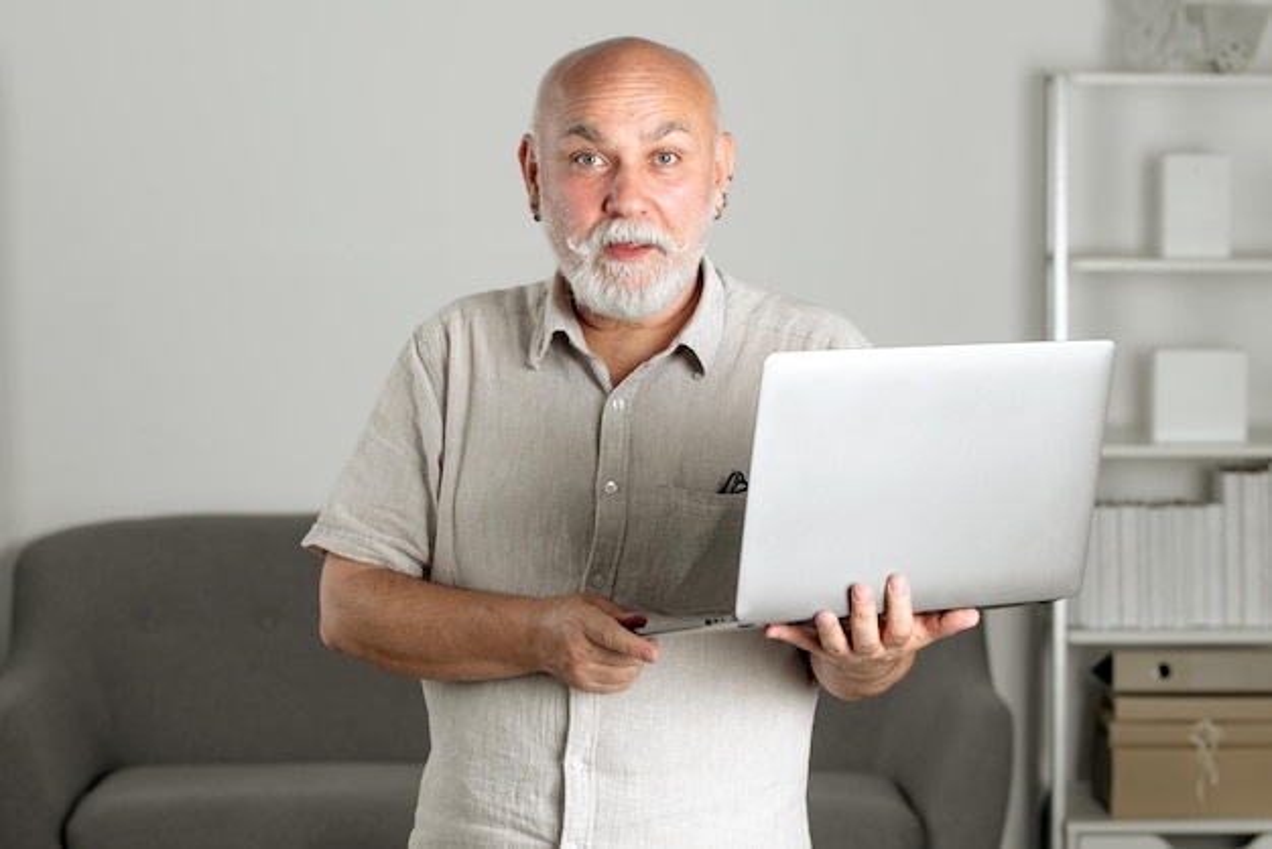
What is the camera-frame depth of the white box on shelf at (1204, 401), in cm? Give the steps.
Edges: (1149, 394), (1248, 394)
Actual size parallel to the image plane: about 19.6 cm
Apparent size = 1248 - 1149 = 99 px
Focal length: about 1900 px
Depth = focal length * actual size / apparent size = 1900 * 19.6 / 99 = 376.2 cm
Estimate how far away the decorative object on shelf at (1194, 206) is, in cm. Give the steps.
Edges: (1194, 153), (1194, 259)
Actual size parallel to the image plane: about 21.0 cm
Apparent size = 259 - 153 = 106 px
Depth = focal length * actual size / apparent size = 1900 * 21.0 / 106 = 376.4 cm
